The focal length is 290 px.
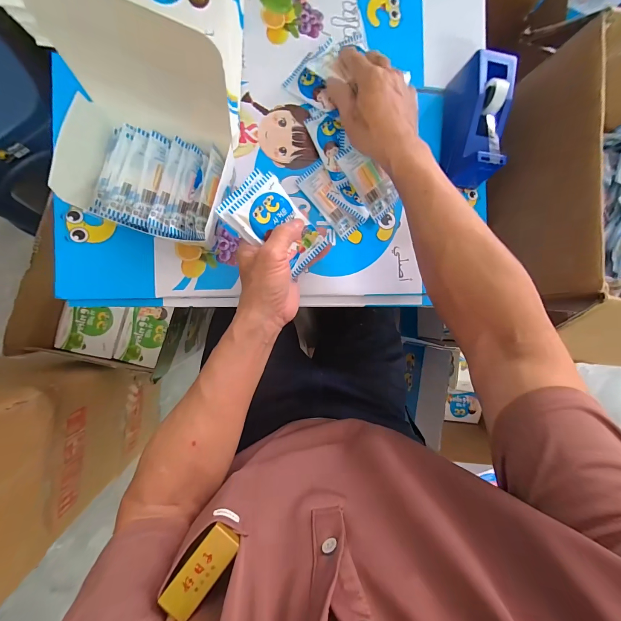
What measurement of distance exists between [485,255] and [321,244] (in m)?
0.17

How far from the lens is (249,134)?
0.39 m

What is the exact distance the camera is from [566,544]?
0.16 m

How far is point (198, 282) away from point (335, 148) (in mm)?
254

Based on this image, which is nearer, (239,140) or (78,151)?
(78,151)

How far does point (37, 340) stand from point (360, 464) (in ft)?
1.95

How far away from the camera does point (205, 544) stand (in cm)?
19.4

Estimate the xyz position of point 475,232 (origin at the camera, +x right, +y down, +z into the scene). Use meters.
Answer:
(0.157, -0.074, 0.276)

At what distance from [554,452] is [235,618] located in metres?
0.22

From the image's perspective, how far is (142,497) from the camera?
0.886 feet

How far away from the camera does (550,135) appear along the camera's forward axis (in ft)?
1.26

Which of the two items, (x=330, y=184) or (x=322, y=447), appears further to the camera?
(x=330, y=184)

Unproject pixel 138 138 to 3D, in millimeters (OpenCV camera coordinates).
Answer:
(-193, -193, 326)

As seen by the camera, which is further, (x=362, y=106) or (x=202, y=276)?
(x=202, y=276)

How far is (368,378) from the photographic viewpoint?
1.649 feet

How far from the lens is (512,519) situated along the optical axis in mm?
187

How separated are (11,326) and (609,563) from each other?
2.352 feet

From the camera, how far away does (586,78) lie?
0.34 m

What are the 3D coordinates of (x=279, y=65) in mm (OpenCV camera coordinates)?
(-42, -332, 393)

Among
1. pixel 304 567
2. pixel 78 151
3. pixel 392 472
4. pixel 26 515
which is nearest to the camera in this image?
pixel 304 567

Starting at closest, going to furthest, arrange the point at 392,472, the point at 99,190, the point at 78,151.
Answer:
the point at 392,472, the point at 78,151, the point at 99,190

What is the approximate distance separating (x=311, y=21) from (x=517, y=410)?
1.753ft

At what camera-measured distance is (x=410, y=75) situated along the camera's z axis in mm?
420
